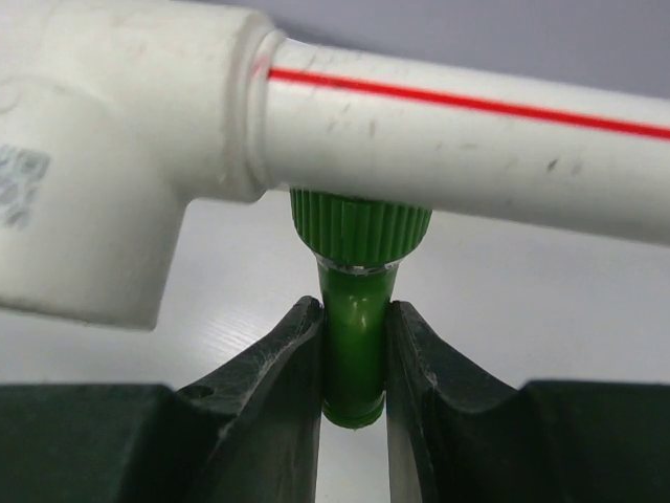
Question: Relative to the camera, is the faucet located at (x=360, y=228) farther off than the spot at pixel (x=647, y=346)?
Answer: nope

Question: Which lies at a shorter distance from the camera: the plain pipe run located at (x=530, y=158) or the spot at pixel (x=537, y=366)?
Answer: the plain pipe run located at (x=530, y=158)

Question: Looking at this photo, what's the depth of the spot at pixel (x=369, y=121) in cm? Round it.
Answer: roughly 9 cm

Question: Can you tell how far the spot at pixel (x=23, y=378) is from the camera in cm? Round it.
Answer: roughly 45 cm

